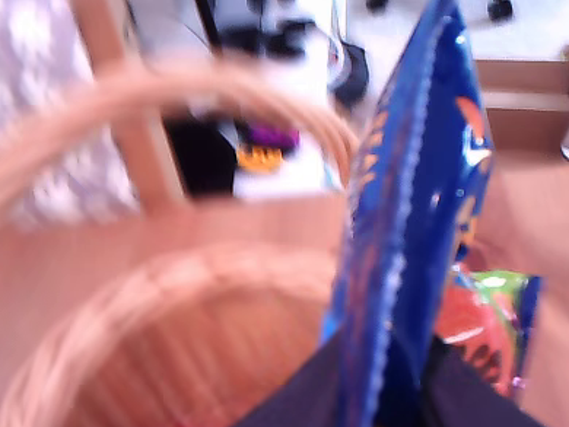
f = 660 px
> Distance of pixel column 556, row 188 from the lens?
451 millimeters
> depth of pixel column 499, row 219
448 millimeters
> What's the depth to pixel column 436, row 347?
108 millimeters
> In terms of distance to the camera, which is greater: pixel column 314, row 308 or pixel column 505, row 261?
pixel column 505, row 261
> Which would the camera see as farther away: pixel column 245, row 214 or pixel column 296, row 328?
pixel column 245, row 214
